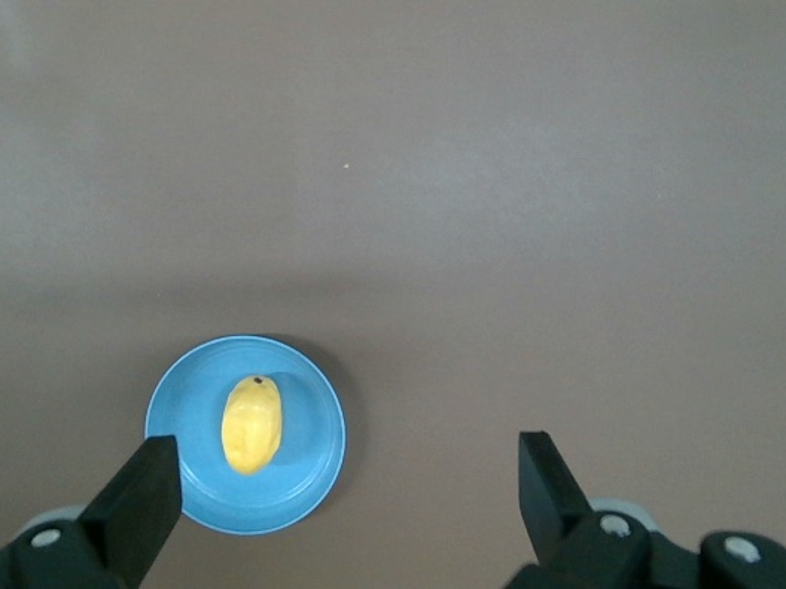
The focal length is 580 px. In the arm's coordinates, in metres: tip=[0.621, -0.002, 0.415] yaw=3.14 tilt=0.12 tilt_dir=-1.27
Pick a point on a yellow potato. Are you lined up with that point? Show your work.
Yellow potato: at (253, 406)
Where the gripper would land: (388, 292)
Gap right in the image ~ -0.123 m
Gap up in the image ~ -0.097 m
Image right, in the arm's axes = (cos(yaw), sin(yaw)) = (cos(3.14), sin(3.14)) = (-1.000, 0.002)
Image up, in the arm's axes = (-sin(yaw), cos(yaw)) = (-0.002, -1.000)
Move = gap right * image right + gap up * image up = -0.123 * (-1.000, 0.002) + (-0.097) * (-0.002, -1.000) = (0.123, 0.097) m
Goal = tip + move = (0.621, -0.002) + (0.123, 0.097) = (0.744, 0.095) m
Length of the move = sqrt(0.123**2 + 0.097**2) = 0.157 m
Lined up (within 0.02 m)? 0.157 >= 0.02, so no
